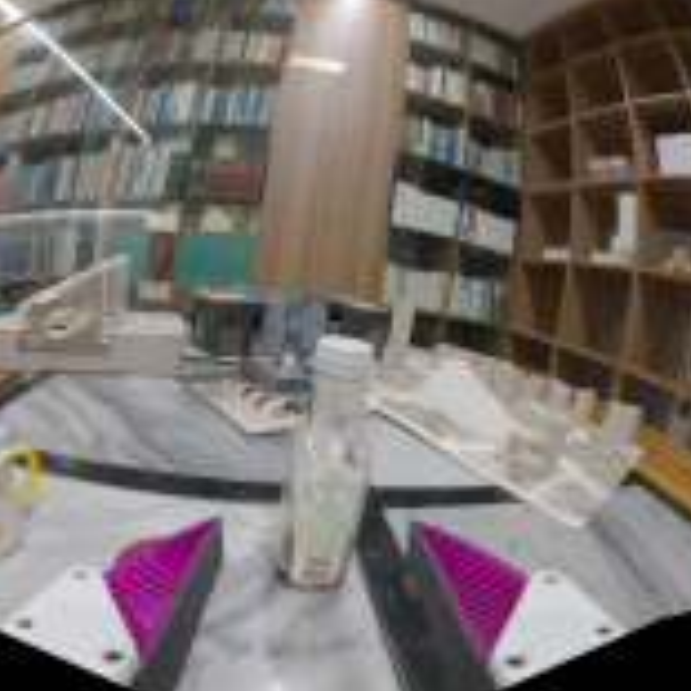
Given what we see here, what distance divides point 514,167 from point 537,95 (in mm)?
728

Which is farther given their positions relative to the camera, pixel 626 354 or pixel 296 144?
pixel 296 144

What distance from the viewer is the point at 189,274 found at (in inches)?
82.81

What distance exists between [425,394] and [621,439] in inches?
20.11

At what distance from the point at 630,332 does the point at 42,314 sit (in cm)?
222.4

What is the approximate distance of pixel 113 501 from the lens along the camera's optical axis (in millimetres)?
335

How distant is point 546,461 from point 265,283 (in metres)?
1.869

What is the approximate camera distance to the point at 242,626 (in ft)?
0.743

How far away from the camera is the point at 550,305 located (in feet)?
8.227

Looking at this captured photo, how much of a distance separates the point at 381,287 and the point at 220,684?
87.27 inches

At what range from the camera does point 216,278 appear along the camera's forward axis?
214.1 centimetres

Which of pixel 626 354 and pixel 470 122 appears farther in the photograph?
pixel 470 122

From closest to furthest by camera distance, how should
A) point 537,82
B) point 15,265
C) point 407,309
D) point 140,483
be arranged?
1. point 140,483
2. point 407,309
3. point 15,265
4. point 537,82

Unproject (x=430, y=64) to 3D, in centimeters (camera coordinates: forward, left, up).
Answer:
(232.8, -68.5, 215.6)

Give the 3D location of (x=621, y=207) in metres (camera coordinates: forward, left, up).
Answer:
(1.502, -1.420, 0.736)

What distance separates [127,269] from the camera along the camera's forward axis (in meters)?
0.783

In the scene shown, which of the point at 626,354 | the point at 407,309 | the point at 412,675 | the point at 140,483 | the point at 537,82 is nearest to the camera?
the point at 412,675

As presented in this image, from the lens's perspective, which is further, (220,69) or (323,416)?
(220,69)

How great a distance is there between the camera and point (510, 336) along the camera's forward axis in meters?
2.529

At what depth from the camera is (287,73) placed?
1.954 meters

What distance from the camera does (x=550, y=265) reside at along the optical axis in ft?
7.329

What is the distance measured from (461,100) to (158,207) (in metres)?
2.071

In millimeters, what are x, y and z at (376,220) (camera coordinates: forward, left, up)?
(2214, -190, 737)
